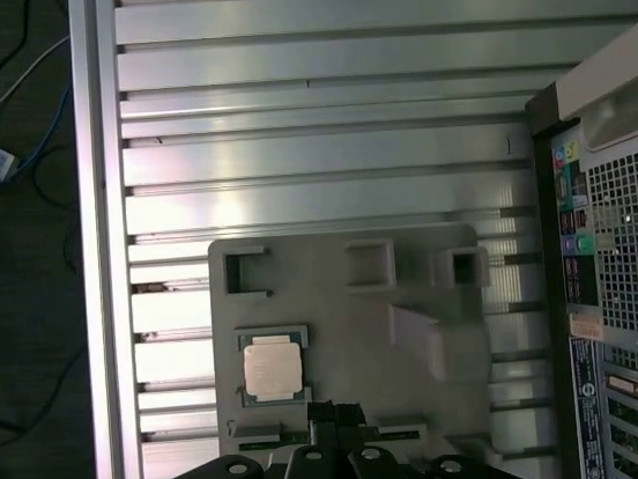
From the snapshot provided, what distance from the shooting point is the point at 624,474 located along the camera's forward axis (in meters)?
0.336

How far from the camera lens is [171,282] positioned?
367 millimetres

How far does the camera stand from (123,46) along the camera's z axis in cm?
37.5

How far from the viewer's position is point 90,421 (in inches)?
44.57

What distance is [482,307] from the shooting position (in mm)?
373

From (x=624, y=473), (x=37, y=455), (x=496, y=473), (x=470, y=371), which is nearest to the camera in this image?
(x=496, y=473)

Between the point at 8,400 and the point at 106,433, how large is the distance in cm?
102.8

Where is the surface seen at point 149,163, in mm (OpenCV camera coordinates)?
(-138, -62, 369)

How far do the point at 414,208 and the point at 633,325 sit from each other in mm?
170

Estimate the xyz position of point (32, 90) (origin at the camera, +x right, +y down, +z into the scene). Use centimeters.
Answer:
(-74.8, -38.9, 117.1)

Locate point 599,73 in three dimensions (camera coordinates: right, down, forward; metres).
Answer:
(0.173, -0.103, 0.286)

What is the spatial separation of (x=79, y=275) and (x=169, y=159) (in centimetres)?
93.8

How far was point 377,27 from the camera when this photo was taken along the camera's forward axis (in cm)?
38.5

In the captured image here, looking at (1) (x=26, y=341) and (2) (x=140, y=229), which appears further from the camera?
(1) (x=26, y=341)

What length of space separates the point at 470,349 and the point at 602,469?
23.2cm

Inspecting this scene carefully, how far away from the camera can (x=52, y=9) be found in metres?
1.182

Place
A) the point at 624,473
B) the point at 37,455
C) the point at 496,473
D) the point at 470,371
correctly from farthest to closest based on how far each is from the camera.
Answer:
the point at 37,455, the point at 624,473, the point at 470,371, the point at 496,473

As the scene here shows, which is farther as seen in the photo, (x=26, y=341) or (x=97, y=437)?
(x=26, y=341)

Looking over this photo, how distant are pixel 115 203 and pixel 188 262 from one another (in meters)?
0.077

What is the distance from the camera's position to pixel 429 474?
0.351 ft

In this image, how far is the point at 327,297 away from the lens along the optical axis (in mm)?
364

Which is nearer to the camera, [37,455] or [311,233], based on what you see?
[311,233]

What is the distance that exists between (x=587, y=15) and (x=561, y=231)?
0.625ft
